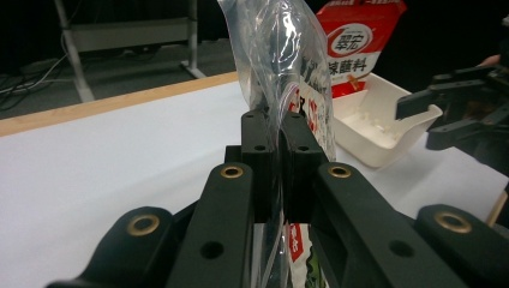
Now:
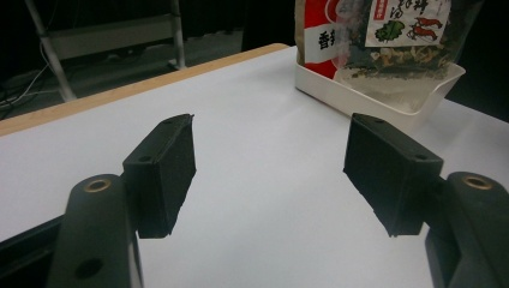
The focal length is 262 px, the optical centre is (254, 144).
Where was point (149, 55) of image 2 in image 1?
[163, 54]
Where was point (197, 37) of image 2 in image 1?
[211, 41]
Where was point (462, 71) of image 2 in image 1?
[440, 112]
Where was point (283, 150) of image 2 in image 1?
hidden
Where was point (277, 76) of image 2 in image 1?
hidden
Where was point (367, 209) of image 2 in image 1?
hidden
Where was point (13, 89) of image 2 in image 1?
[31, 75]
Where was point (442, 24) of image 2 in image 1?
moved
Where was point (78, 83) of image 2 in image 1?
[93, 75]
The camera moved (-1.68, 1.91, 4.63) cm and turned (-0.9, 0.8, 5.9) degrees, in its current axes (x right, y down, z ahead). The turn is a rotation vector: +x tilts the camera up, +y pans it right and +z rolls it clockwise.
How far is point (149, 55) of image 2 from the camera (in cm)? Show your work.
In image 1: (163, 54)
Lens distortion: small
Corrected for the turn = (163, 54) rotated by (0.9, -0.8, -5.9) degrees = (149, 59)
Parallax in y = 59 - 55 = 4 px, too small to triangulate
Depth ≈ 215.3 cm
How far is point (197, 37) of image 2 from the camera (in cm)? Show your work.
In image 1: (211, 41)
Lens distortion: small
Corrected for the turn = (211, 41) rotated by (0.9, -0.8, -5.9) degrees = (196, 41)
Parallax in y = 41 - 37 = 4 px, too small to triangulate
Depth ≈ 245.7 cm
